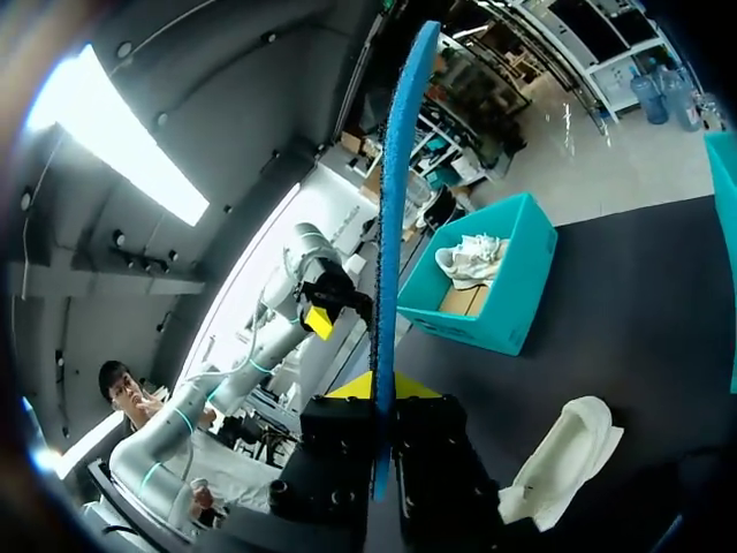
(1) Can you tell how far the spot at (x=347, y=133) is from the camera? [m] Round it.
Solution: 4.00 m
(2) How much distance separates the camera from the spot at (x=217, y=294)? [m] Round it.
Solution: 3.88 m
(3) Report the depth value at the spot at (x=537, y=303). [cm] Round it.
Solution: 41 cm
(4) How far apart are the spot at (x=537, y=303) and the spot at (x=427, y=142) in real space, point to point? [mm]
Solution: 3333 mm
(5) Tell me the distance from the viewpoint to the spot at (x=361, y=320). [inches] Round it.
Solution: 55 in
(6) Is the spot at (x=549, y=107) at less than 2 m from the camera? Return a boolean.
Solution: False
